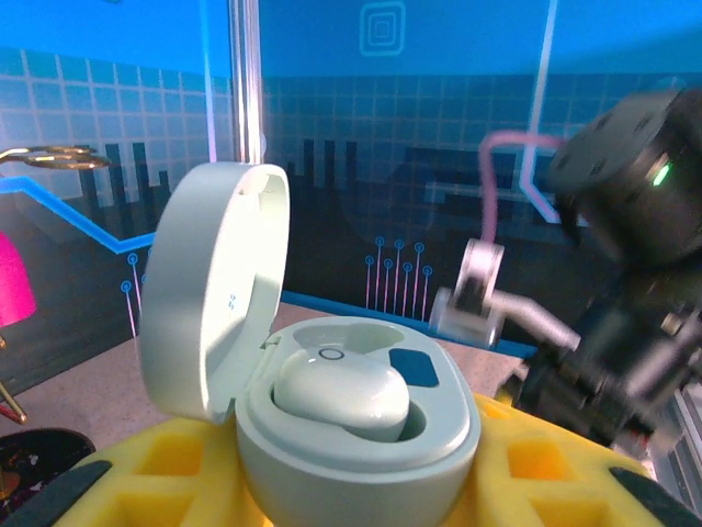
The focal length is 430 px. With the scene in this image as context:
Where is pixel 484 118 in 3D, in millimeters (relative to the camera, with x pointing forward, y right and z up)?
(641, 201, 218)

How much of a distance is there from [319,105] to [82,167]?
1.733 feet

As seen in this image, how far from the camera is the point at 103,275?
61.1 cm

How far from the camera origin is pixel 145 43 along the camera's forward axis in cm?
60.9

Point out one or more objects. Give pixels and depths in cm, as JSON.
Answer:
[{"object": "open charging case", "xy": [351, 440], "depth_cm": 5.6}]

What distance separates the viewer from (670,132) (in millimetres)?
182

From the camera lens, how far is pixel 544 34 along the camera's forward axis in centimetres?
57.8

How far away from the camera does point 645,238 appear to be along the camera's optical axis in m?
0.196

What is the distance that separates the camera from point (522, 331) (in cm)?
69.5

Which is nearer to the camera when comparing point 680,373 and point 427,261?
point 680,373

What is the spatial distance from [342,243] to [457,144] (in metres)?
0.274

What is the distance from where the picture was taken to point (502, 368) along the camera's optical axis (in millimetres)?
617

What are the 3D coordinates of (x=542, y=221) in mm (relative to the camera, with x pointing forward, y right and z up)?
(645, 291, 63)

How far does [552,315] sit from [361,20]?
560mm

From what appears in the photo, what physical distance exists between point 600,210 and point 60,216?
60.2cm

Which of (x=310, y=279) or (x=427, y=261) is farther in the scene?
(x=310, y=279)

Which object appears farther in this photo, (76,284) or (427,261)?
(427,261)

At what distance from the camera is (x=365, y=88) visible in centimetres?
70.6
